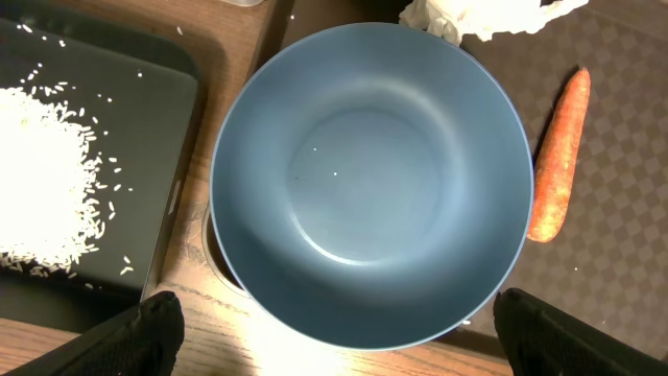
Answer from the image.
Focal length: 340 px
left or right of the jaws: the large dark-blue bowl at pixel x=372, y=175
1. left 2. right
2. right
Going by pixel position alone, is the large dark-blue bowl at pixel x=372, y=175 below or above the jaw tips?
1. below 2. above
2. above
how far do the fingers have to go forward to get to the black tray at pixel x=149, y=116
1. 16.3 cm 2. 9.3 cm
1. 16.3 cm
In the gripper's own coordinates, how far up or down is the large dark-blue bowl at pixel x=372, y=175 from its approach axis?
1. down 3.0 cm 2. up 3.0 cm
1. down 3.0 cm
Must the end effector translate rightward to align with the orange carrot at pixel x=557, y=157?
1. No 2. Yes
2. Yes
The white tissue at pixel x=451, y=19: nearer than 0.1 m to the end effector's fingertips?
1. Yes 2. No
2. No
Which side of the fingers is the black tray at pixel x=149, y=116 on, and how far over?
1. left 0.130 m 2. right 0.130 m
1. left 0.130 m
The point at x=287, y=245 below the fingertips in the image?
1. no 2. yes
1. no
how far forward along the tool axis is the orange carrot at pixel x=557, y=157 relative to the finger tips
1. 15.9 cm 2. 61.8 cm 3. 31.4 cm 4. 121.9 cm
1. 15.9 cm
